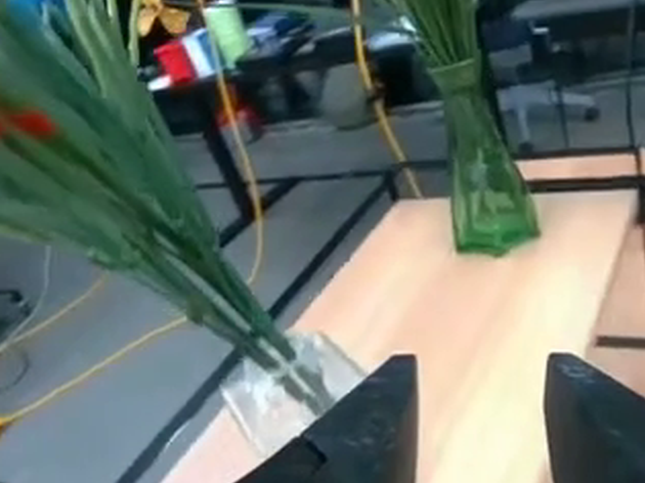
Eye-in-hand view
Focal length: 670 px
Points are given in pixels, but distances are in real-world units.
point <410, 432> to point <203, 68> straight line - 242.2 cm
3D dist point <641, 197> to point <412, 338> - 42.3 cm
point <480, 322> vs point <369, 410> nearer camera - point <369, 410>
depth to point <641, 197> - 68.2 cm
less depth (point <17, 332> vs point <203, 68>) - point <203, 68>
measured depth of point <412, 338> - 39.5 cm
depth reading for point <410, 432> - 7.7 cm
